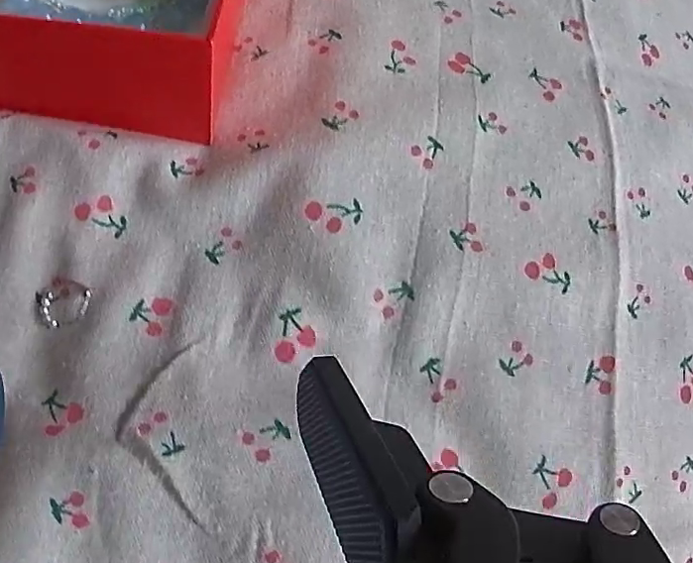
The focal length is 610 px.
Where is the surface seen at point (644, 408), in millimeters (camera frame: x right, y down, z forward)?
(112, 47, 202)

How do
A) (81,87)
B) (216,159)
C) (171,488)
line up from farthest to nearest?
1. (216,159)
2. (81,87)
3. (171,488)

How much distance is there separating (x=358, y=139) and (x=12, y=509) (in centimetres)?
16.4

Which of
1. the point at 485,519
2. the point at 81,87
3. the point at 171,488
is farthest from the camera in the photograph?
the point at 81,87

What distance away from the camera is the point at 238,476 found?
0.541 ft

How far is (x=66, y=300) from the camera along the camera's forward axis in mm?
182

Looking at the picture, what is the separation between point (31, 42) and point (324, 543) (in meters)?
0.174

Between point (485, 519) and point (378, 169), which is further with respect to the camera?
point (378, 169)

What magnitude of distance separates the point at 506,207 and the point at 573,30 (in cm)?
10.6

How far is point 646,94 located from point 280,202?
18.0 centimetres

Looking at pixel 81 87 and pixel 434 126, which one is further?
pixel 434 126

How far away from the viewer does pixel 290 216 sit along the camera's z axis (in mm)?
200

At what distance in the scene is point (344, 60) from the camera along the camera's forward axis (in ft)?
0.733

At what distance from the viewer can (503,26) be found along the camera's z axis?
247mm

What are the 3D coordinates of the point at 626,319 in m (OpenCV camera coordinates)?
(0.106, 0.016, 0.211)

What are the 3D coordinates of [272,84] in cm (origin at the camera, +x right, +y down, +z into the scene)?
(-2.6, -7.3, 22.0)

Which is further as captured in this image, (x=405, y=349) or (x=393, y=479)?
(x=405, y=349)

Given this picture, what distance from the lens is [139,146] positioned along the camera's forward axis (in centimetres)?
20.1

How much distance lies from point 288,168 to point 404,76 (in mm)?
63

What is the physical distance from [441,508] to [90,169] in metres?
0.168

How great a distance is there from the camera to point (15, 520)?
14.7 cm

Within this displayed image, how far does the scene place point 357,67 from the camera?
8.77 inches

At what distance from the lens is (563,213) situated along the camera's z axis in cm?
22.0
